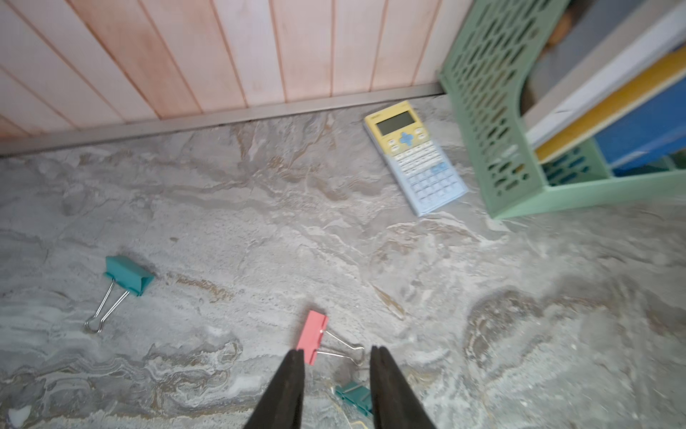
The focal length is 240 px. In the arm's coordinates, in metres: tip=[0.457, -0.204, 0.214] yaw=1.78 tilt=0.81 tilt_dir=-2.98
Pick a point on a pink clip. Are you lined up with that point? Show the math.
Pink clip: at (312, 335)
Going straight down, the gripper lands at: (328, 325)
Offset right in the picture ≈ -0.017 m
Offset up in the picture ≈ -0.009 m
Picture right, in the arm's axes = (cos(yaw), sin(yaw)) = (cos(1.78), sin(1.78)) = (-0.208, 0.978)
Picture up, in the arm's axes = (-sin(yaw), cos(yaw)) = (-0.978, -0.208)
Move = offset right × picture right + offset up × picture up = -0.017 × (-0.208, 0.978) + (-0.009) × (-0.978, -0.208) = (0.012, -0.015) m
New position = tip + move = (0.457, -0.204) + (0.012, -0.015) = (0.469, -0.219) m
Distance to move = √(0.012² + (-0.015)²) = 0.019 m
Lined up (within 0.02 m)? 0.019 < 0.02, so yes
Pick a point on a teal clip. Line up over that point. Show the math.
Teal clip: at (354, 397)
Going straight down, the gripper lands at: (328, 325)
Offset right in the picture ≈ 0.028 m
Offset up in the picture ≈ -0.062 m
Picture right, in the arm's axes = (cos(yaw), sin(yaw)) = (cos(1.78), sin(1.78)) = (-0.208, 0.978)
Picture up, in the arm's axes = (-sin(yaw), cos(yaw)) = (-0.978, -0.208)
Move = offset right × picture right + offset up × picture up = 0.028 × (-0.208, 0.978) + (-0.062) × (-0.978, -0.208) = (0.055, 0.040) m
New position = tip + move = (0.457, -0.204) + (0.055, 0.040) = (0.512, -0.164) m
Distance to move = √(0.055² + 0.040²) = 0.068 m
Lined up before the move (within 0.02 m)? 0.068 ≥ 0.02, so no
